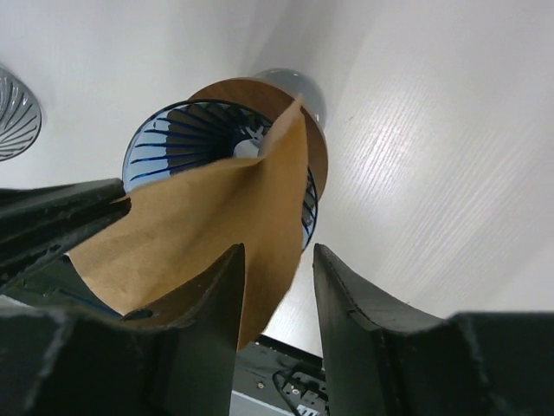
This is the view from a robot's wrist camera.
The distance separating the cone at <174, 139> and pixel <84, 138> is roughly 26.7 centimetres.
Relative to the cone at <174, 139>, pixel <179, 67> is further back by 15.3 centimetres.
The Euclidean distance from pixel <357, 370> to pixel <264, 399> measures 54.3 centimetres.
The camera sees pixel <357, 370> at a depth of 6.4 centimetres.
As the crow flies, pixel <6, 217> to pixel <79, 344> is 6.9 centimetres.
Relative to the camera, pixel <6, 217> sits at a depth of 8.3 centimetres.
